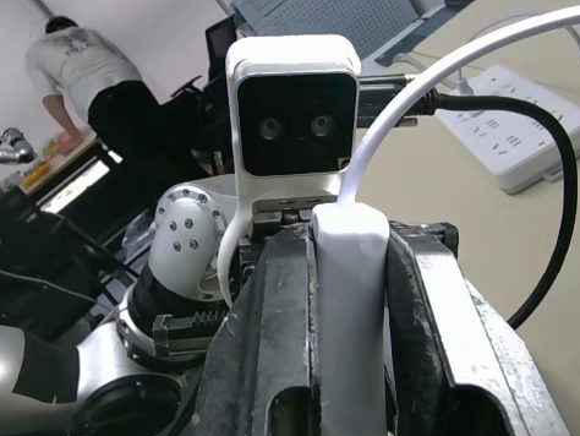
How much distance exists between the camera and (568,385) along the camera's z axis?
0.262m

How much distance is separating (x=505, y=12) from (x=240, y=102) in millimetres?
655

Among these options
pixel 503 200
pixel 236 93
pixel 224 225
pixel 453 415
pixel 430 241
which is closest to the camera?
pixel 453 415

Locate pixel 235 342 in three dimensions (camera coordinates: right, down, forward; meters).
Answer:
(-0.007, 0.017, 0.067)

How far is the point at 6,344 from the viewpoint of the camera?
287 millimetres

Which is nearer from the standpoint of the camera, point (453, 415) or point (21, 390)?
point (453, 415)

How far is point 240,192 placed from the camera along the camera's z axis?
17.0 centimetres

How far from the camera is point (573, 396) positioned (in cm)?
25.7

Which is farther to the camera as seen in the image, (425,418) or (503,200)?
(503,200)

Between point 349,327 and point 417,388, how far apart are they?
0.023 metres

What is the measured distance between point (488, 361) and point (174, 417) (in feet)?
0.974

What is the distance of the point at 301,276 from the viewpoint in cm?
7.5

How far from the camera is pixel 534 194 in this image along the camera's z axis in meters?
0.370

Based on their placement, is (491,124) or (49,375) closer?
(49,375)

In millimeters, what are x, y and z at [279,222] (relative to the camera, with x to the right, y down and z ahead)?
(-4, 1, 172)

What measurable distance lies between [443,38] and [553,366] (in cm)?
58.7

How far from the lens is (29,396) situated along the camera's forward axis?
283mm

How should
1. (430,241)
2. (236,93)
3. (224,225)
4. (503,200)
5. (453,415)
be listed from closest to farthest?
(453,415) < (430,241) < (236,93) < (224,225) < (503,200)

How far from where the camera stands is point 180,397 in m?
0.316

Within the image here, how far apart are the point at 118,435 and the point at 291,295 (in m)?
0.294

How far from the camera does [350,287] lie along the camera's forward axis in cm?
8.8

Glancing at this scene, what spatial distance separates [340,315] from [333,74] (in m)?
0.084

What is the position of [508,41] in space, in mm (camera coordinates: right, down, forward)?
(48, -39, 102)
